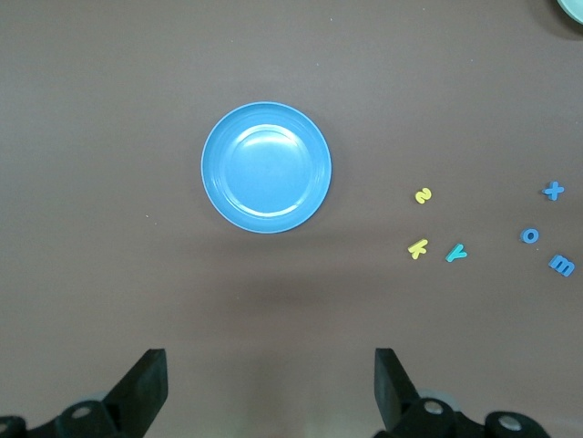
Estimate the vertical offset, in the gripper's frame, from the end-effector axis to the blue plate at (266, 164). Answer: 4.7 in up.
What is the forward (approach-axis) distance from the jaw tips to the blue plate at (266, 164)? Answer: Approx. 15.8 in.
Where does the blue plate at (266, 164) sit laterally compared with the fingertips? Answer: 1.3 in left.
